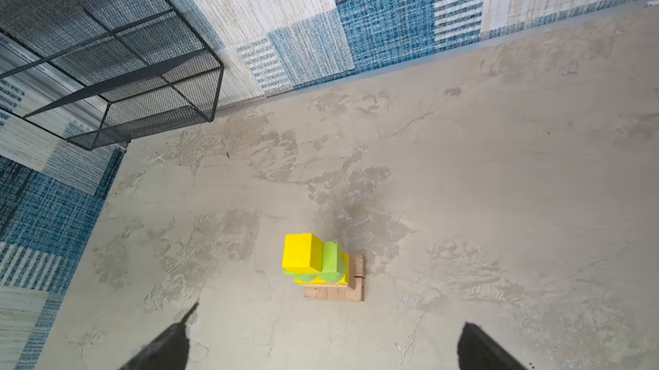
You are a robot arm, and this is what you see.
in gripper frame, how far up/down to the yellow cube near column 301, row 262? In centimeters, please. Down: 8.6cm.
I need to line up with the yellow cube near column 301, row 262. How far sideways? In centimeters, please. Left: 1.8cm.
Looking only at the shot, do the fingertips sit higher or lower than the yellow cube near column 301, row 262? Lower.
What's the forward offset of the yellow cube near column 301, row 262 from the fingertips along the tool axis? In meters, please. Approx. 0.138m.
